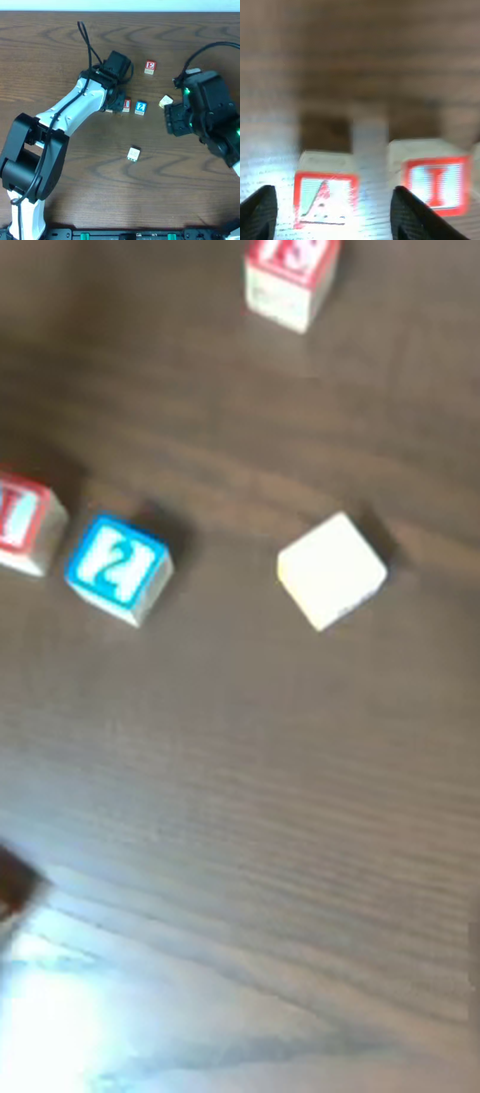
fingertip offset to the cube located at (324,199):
Left 0.3 centimeters, down 1.3 centimeters, forward 1.2 centimeters.
